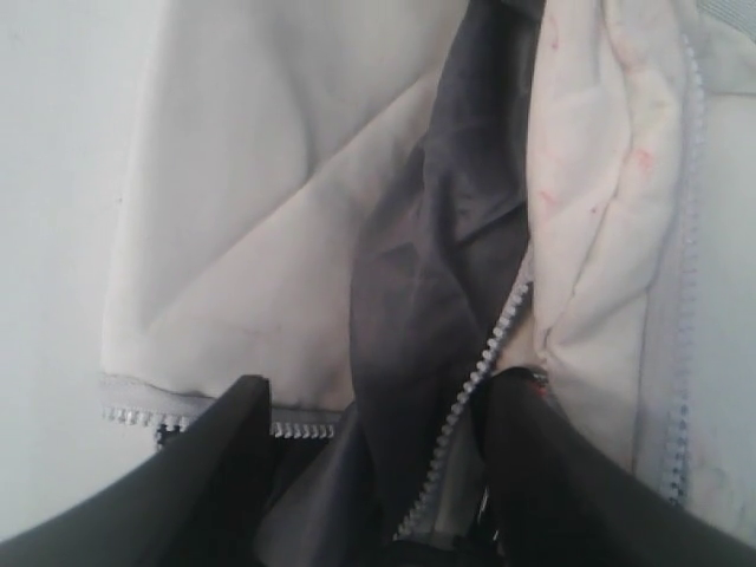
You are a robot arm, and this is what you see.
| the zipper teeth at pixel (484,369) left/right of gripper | right |
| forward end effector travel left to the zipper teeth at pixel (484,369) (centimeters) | 3 |
